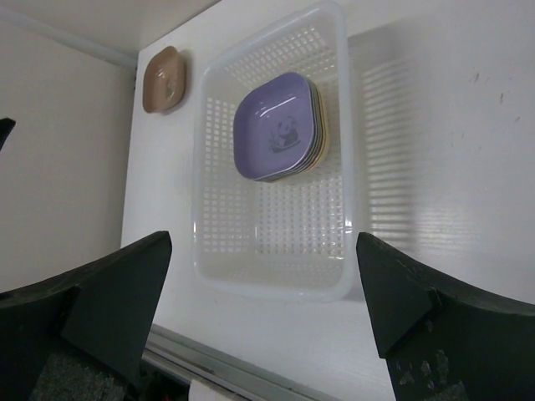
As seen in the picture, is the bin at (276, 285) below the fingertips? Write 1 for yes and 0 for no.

1

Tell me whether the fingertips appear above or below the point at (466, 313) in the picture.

above

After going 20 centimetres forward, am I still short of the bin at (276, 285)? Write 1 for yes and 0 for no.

0

